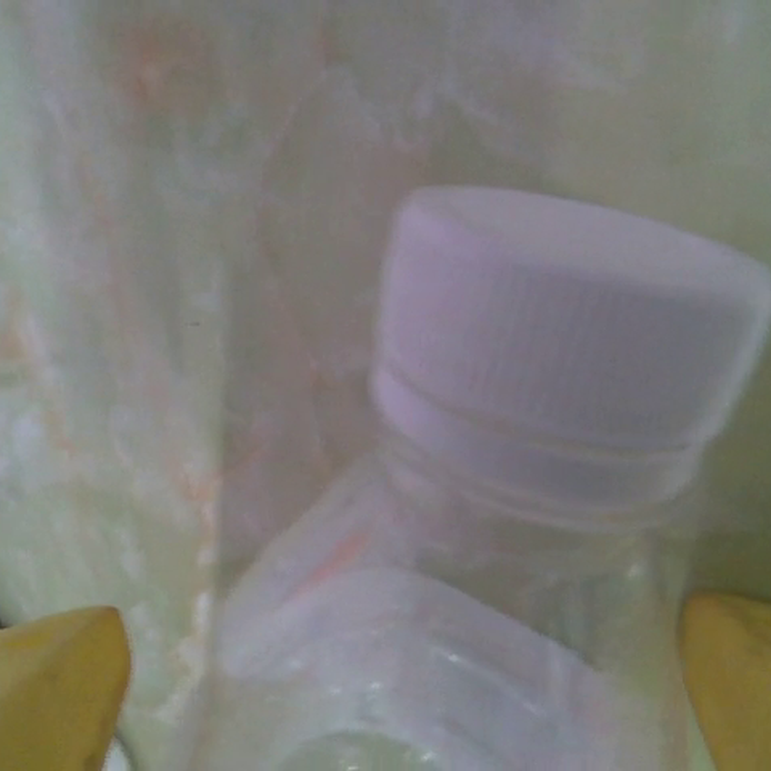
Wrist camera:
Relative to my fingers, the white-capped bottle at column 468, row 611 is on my right.
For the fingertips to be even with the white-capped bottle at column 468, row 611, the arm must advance 1.1 centimetres.
